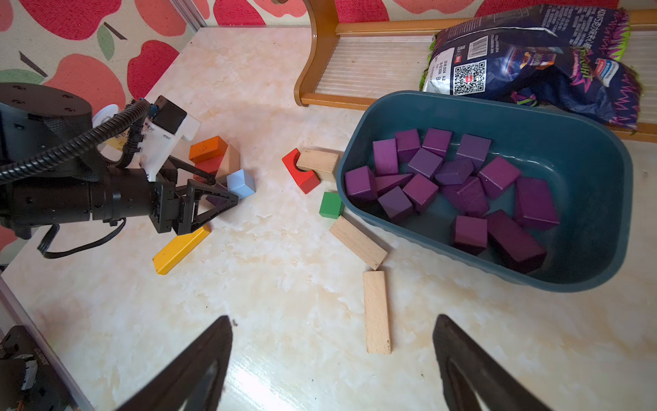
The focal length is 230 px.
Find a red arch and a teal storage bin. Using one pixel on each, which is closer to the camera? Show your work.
Red arch: at (300, 174), depth ~ 32.8 cm
Teal storage bin: at (597, 213), depth ~ 20.5 cm
Compare the depths: 20.5 < 32.8
Closer: teal storage bin
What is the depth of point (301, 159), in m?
0.337
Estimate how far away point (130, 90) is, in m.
0.607
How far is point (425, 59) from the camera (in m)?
0.387
